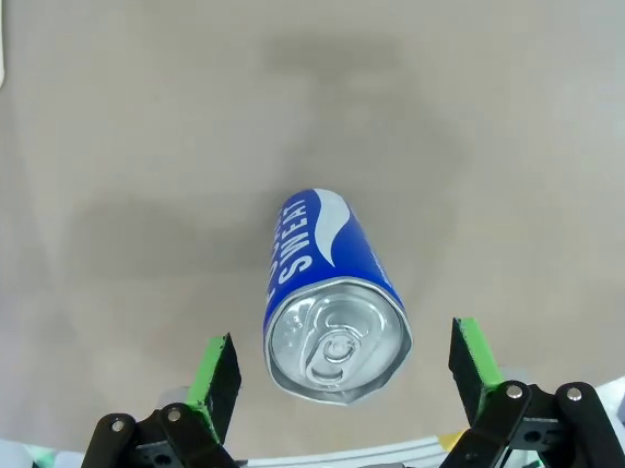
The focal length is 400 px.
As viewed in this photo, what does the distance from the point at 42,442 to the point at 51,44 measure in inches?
15.10

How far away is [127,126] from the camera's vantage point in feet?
0.73

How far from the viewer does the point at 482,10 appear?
21.1cm

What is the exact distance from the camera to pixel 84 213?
9.41 inches

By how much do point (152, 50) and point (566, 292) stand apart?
0.36m

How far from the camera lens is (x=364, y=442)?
32.1 cm

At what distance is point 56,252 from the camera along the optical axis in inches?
9.70

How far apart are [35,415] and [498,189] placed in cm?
45.9

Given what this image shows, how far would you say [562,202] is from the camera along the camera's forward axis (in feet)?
0.84

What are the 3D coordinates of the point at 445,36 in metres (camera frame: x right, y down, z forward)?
(0.082, -0.123, 0.217)

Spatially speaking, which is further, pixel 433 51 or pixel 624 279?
pixel 624 279

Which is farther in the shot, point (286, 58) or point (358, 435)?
point (358, 435)

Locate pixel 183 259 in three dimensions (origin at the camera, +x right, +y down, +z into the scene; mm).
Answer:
(-86, 17, 254)

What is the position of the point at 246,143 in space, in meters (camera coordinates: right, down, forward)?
(-0.040, -0.054, 0.232)

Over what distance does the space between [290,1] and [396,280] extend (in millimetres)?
194

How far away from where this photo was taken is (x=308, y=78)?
22.2 cm

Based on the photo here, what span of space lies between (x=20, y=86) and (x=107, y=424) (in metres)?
0.24

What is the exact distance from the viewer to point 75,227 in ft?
0.79

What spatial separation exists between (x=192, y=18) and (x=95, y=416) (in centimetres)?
33.4

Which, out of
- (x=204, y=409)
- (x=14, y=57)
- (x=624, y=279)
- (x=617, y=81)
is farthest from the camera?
(x=624, y=279)

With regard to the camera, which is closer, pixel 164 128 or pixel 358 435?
pixel 164 128

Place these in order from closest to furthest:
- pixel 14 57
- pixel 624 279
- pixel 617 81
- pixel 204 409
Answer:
pixel 204 409 < pixel 14 57 < pixel 617 81 < pixel 624 279

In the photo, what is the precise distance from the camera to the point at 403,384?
30.0 centimetres
